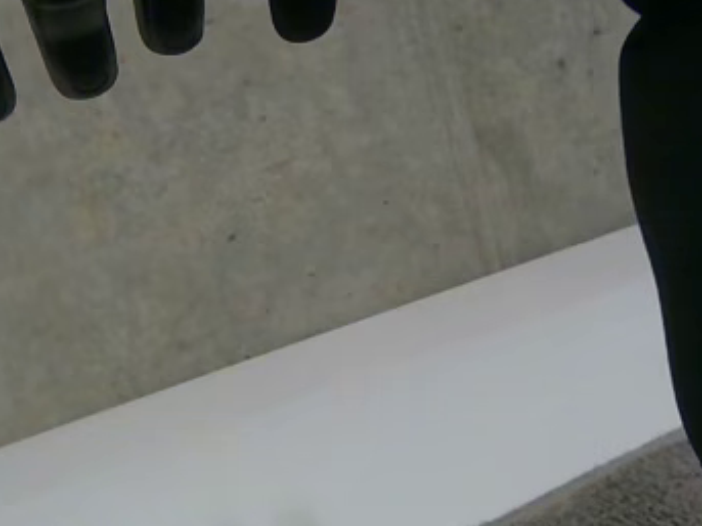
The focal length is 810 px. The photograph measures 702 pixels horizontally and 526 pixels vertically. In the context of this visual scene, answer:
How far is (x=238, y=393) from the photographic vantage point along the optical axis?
0.575 meters

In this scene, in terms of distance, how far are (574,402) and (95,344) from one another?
1.311 ft

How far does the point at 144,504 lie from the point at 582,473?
23.7 cm

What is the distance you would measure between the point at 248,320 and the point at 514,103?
0.287 meters

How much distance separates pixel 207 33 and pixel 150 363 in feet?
0.862

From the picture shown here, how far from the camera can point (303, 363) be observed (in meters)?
0.602

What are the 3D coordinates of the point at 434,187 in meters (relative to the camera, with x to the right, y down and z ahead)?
(0.070, -0.062, 0.685)

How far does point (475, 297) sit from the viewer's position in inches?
25.23

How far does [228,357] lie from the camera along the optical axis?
0.662 metres

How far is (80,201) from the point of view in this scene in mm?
626

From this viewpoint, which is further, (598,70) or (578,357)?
(598,70)

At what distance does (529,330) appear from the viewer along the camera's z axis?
1.713 ft

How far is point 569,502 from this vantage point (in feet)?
0.991

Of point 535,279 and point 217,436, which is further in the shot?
point 535,279

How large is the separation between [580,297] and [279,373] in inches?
8.77

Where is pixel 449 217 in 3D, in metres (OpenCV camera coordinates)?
(0.083, -0.037, 0.691)

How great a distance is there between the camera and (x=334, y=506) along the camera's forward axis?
358 millimetres

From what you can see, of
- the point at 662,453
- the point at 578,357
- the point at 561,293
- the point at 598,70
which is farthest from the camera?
the point at 598,70

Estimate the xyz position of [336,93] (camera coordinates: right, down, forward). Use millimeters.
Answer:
(-12, -134, 660)

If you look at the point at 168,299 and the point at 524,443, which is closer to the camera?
the point at 524,443

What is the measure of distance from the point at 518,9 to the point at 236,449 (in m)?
0.435

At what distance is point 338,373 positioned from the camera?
1.812ft

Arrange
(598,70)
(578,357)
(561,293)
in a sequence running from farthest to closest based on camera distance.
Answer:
(598,70) → (561,293) → (578,357)
